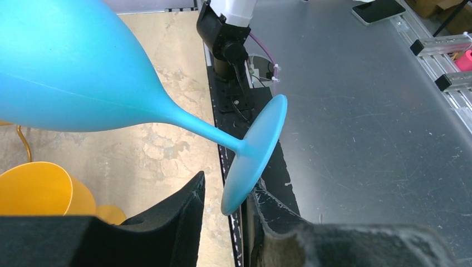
In the left-right direction, the yellow cup at pixel (42,191) is displaced from the claw by 21.7 centimeters left.
Projected onto the approach axis, the distance from the fingertips to the yellow cup at pixel (42,191) comes to 5.3 centimeters.
